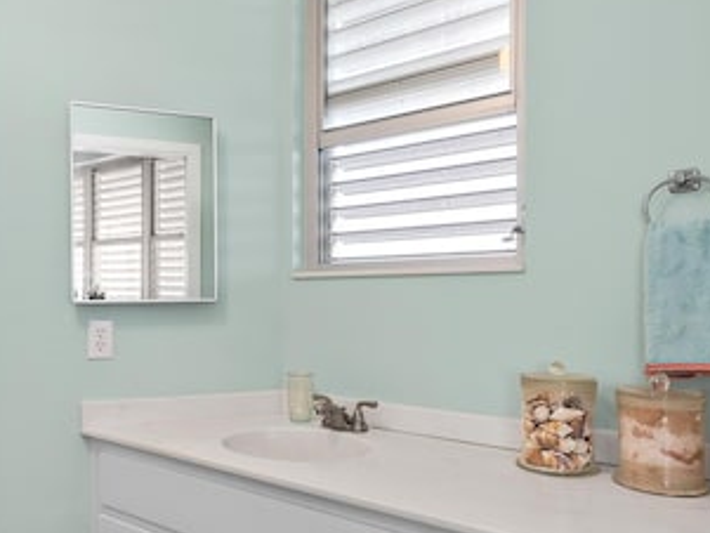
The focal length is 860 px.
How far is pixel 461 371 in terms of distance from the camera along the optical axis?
234 centimetres

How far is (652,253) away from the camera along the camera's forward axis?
6.04 feet

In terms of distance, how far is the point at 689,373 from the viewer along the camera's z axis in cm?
178

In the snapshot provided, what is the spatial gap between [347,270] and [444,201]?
402 mm

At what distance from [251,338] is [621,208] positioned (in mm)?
1342

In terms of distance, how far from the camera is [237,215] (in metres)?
2.86

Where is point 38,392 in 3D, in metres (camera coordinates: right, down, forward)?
(-0.94, 0.38, 2.48)

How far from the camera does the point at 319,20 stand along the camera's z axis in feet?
9.67

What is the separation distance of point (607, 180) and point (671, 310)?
0.39 meters

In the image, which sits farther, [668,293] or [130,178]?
[130,178]

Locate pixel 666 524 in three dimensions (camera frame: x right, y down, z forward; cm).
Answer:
(52, 43, 144)

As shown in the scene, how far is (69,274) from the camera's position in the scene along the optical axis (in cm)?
254

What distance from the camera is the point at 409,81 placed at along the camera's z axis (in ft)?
8.60

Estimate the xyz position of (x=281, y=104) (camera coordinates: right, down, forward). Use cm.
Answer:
(-25, -55, 296)

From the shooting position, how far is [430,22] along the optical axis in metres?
2.59

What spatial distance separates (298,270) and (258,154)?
412 millimetres

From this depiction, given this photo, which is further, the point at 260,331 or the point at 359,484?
the point at 260,331

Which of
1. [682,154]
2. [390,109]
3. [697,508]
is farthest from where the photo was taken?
[390,109]

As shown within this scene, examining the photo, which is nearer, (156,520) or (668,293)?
(668,293)

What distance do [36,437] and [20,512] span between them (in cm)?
22

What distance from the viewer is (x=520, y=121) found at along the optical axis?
2.27m

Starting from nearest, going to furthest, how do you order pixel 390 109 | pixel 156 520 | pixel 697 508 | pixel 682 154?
1. pixel 697 508
2. pixel 682 154
3. pixel 156 520
4. pixel 390 109

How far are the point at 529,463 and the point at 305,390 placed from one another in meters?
0.95
